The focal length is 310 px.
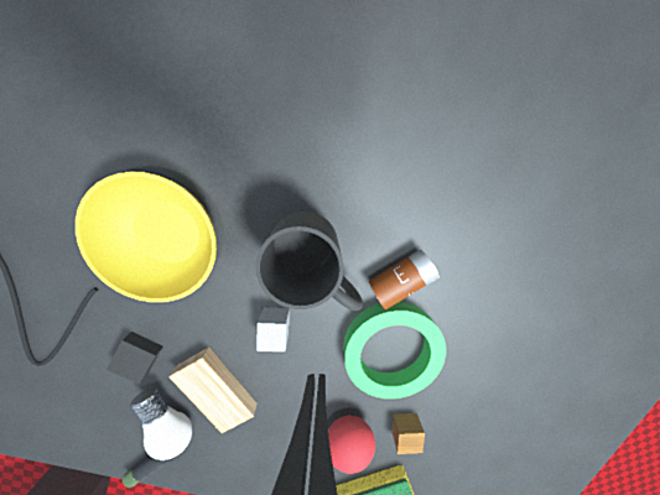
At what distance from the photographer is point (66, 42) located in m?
0.261

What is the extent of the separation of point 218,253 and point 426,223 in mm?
207

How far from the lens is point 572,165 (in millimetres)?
294

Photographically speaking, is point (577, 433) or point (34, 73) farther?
point (577, 433)

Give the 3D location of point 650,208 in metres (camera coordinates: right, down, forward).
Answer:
(0.331, -0.039, 0.307)

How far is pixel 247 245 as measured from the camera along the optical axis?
1.001 ft

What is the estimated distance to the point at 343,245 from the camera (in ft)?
1.010

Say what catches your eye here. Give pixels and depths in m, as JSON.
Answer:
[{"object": "ball", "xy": [351, 443], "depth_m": 0.312}, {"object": "battery", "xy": [404, 279], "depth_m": 0.285}, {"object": "block", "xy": [273, 329], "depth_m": 0.290}, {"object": "mug", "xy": [305, 264], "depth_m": 0.307}, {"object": "bowl", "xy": [146, 236], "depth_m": 0.296}]

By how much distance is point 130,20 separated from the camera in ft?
0.847

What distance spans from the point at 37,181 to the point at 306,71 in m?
0.255

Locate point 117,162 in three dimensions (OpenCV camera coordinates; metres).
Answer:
(-0.187, -0.073, 0.284)

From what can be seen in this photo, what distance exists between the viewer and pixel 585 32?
26.7 centimetres

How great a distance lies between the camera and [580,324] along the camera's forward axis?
0.339 metres

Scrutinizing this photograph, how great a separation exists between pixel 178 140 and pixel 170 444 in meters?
0.300

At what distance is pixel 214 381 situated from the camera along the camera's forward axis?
31.8 cm

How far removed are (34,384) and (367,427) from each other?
1.198 ft
